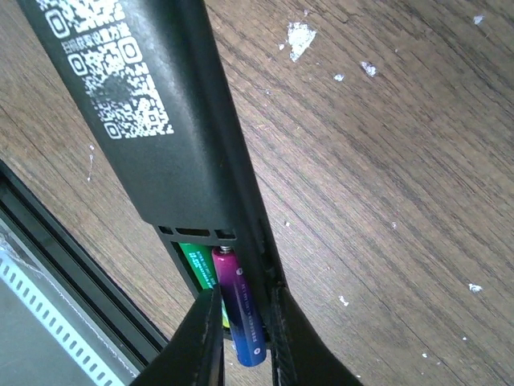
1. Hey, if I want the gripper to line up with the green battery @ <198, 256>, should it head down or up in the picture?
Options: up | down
up
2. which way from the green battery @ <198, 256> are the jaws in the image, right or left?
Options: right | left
right
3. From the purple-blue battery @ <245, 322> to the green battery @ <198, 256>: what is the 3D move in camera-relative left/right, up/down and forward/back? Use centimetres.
Left 1.3 centimetres / up 1.9 centimetres / back 0.1 centimetres
